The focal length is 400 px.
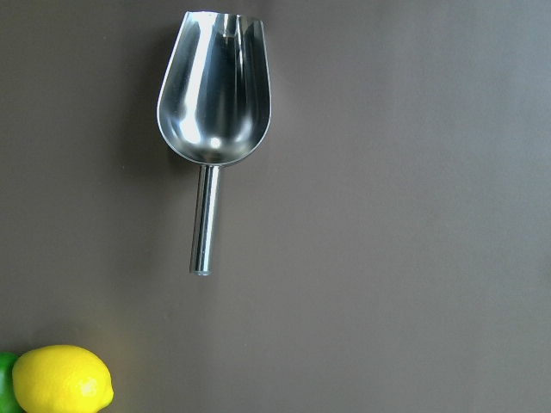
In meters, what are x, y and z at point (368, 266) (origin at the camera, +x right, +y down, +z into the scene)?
(0.091, 0.061, 0.395)

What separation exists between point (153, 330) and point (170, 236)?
0.320 feet

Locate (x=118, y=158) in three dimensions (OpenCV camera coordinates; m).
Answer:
(-0.152, -0.045, 0.382)

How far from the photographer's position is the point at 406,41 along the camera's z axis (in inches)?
14.75

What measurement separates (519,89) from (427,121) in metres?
0.093

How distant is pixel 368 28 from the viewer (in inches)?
14.69

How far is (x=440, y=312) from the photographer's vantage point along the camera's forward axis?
1.315 feet

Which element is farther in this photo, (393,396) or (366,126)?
(393,396)

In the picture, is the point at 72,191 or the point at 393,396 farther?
the point at 393,396

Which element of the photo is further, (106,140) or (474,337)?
(474,337)

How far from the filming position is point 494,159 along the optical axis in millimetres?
387

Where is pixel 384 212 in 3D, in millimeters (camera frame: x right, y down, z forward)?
(106, 7, 390)

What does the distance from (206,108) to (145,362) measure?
25.9 centimetres

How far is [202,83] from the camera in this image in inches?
13.98

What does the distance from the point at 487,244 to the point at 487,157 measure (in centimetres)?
8.7

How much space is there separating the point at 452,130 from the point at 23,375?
454mm

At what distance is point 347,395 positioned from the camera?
1.338ft

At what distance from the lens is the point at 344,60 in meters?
0.376

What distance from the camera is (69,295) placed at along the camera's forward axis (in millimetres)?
394

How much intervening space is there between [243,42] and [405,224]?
23.2 cm

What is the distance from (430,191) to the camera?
389mm
